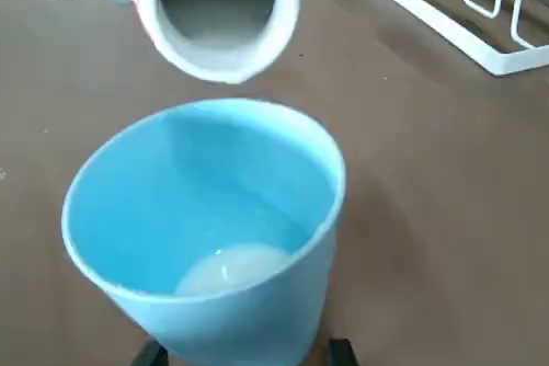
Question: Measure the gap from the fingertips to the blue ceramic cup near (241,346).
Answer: 0.046 m

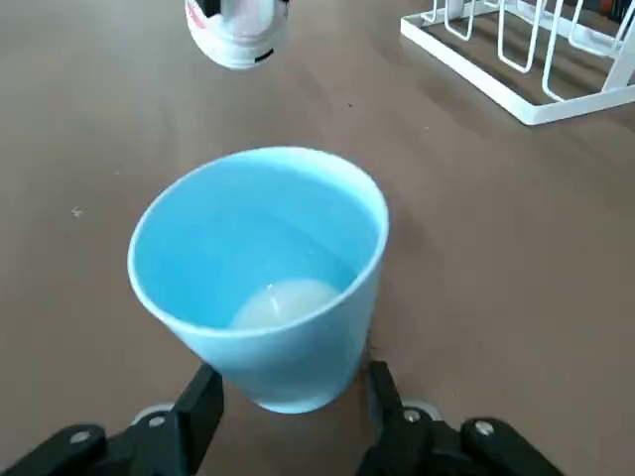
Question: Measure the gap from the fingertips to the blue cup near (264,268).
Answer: 0.046 m

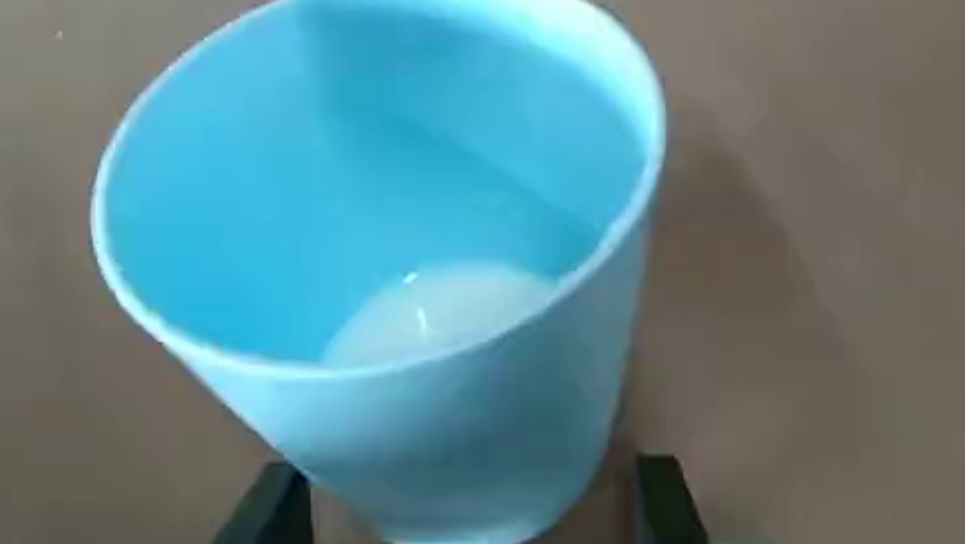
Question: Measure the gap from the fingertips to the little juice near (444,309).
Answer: 0.034 m

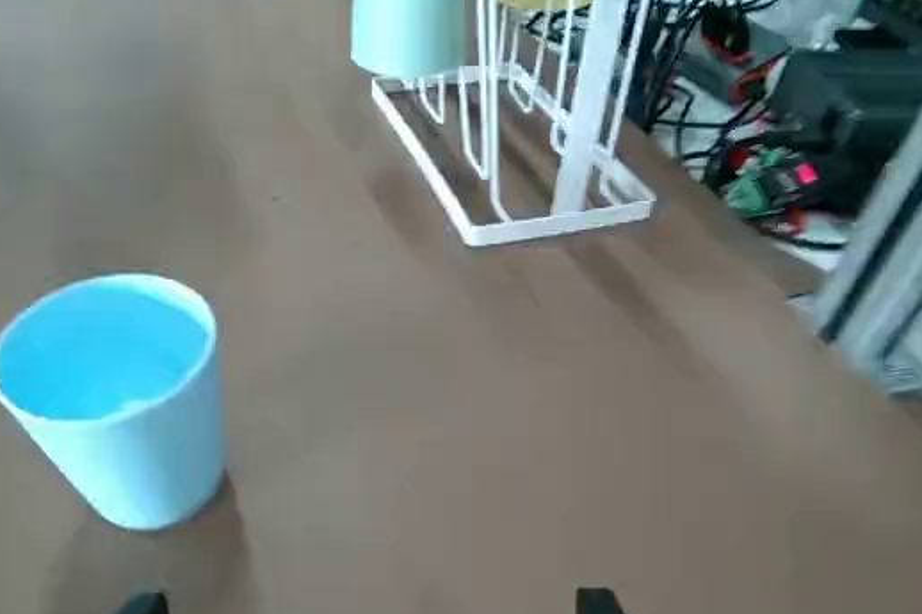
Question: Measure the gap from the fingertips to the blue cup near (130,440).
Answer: 0.127 m

